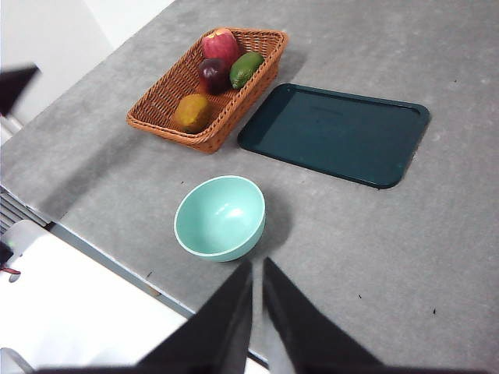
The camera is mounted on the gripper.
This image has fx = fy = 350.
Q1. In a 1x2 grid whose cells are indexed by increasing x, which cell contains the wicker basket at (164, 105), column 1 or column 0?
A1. column 0

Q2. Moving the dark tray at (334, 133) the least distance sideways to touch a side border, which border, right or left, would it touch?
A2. right

